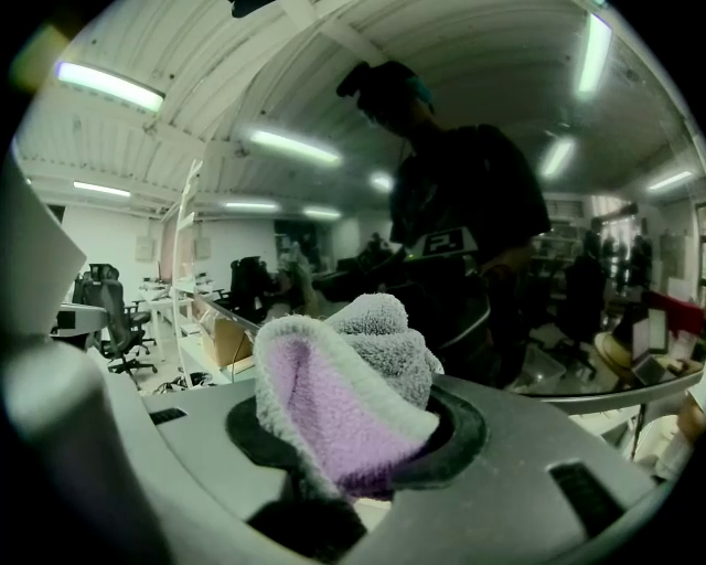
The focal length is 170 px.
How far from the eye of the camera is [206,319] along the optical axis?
0.656 meters

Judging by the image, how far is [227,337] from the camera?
2.377 feet

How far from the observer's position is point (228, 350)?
2.393ft

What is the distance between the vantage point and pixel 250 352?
0.853 m

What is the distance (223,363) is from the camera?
2.291 ft
